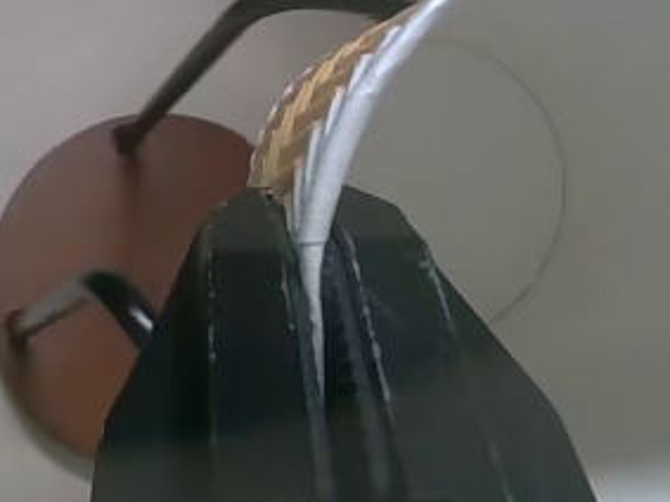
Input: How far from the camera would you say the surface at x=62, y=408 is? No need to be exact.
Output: ~0.26 meters
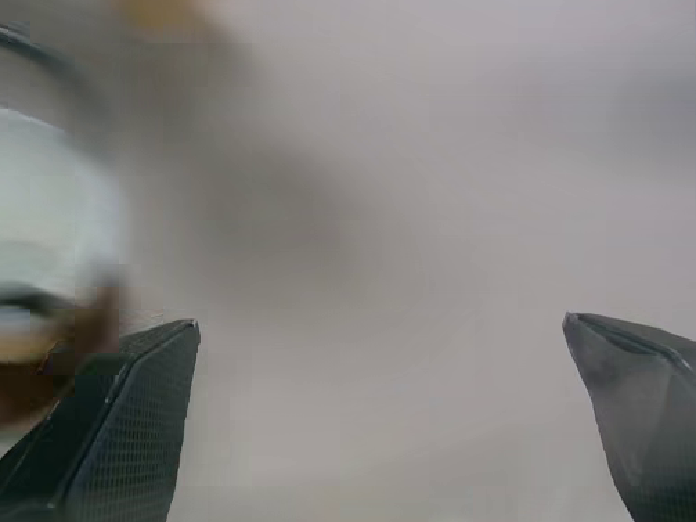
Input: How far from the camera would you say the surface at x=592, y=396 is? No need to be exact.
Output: ~0.09 meters
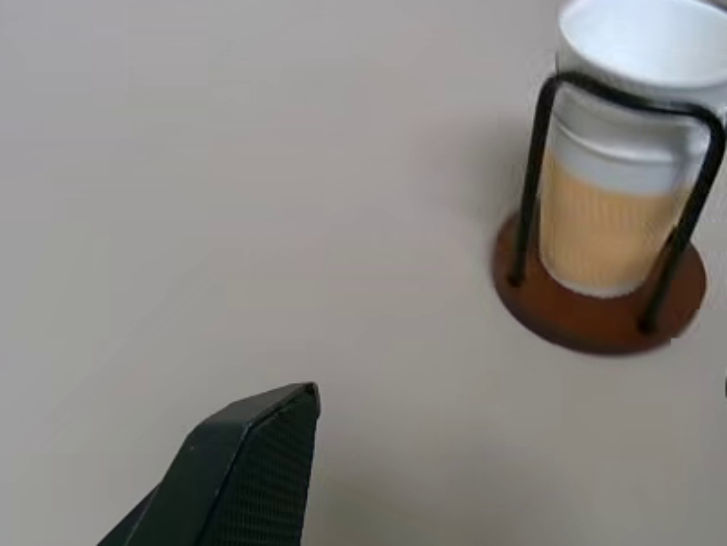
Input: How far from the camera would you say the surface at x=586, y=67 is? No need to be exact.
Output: ~0.24 meters
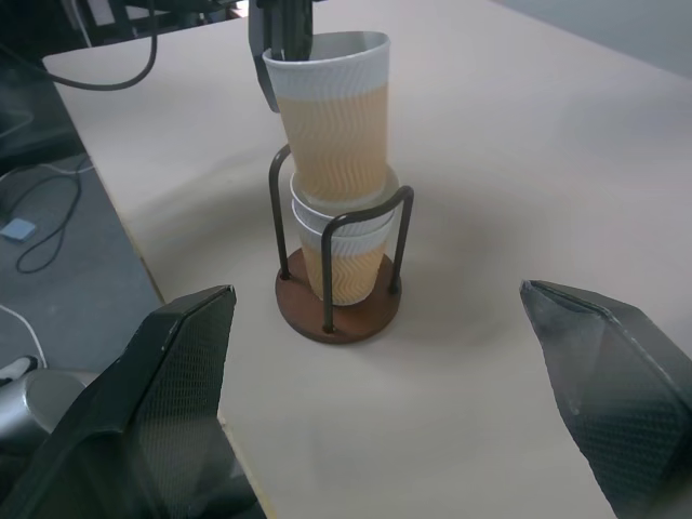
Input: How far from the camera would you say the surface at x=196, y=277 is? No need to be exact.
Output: ~0.36 meters
